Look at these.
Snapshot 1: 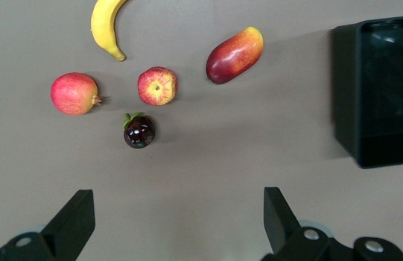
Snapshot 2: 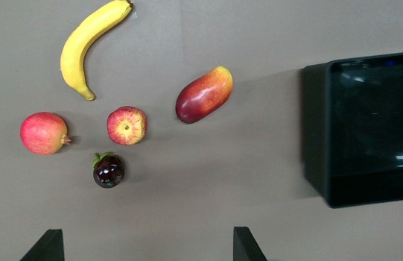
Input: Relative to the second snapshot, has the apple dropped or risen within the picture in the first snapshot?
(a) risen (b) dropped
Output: a
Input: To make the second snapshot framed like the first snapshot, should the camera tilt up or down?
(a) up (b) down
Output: b
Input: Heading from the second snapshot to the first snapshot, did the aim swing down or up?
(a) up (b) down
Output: b
